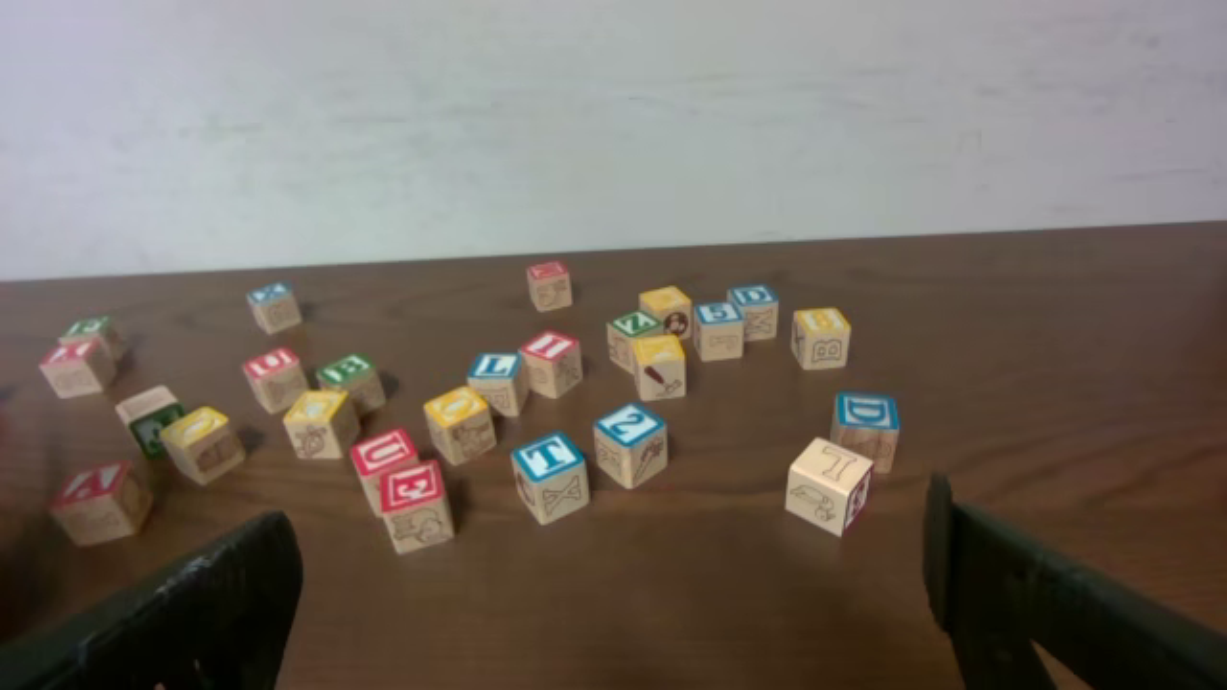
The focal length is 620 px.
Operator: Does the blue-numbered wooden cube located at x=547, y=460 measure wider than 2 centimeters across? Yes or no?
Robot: yes
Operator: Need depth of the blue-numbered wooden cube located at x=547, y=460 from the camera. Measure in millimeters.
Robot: roughly 318 millimeters
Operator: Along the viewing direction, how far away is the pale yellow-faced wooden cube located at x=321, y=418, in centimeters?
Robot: roughly 36.5 centimeters
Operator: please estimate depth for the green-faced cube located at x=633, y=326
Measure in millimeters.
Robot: roughly 428 millimeters
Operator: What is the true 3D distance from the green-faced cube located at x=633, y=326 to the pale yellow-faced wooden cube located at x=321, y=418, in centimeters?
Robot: roughly 20.5 centimeters
